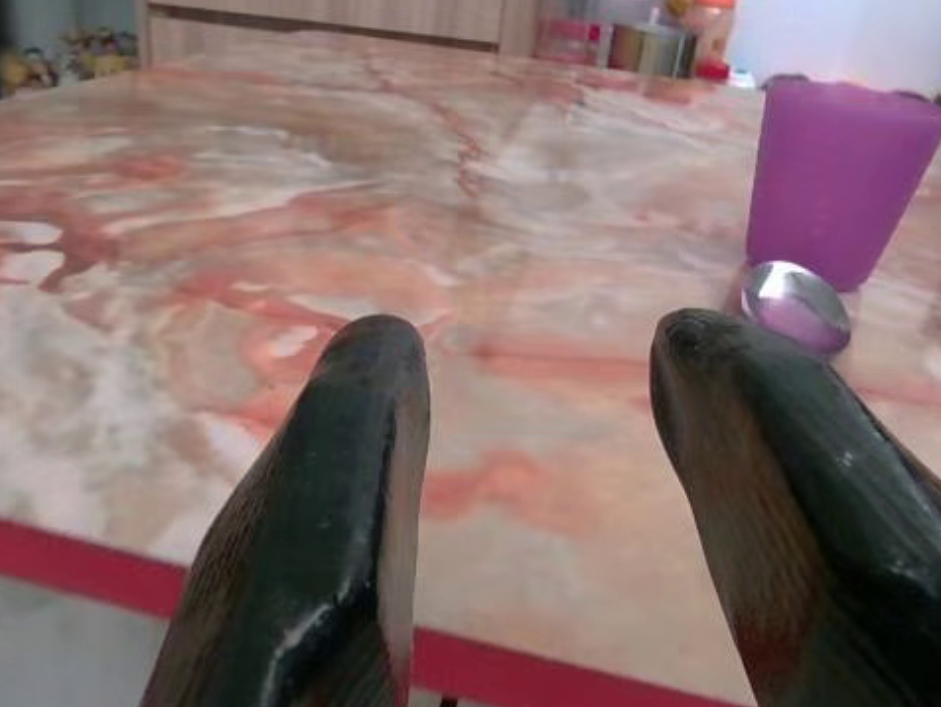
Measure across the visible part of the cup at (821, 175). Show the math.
Actual span ≈ 5.9 cm
Opposite edges: (758, 155), (906, 203)
Apparent span = √((906 - 758)² + (203 - 155)²) = 156 px
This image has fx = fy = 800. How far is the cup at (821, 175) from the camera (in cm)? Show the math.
Distance = focal length · actual span / apparent span = 800 · 5.9 / 156 = 30.3 cm
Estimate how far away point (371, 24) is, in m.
1.07
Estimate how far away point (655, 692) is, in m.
0.15
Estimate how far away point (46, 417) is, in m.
0.20
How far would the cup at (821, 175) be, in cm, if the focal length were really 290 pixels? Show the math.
Distance = focal length · actual span / apparent span = 290 · 5.9 / 156 = 11.0 cm
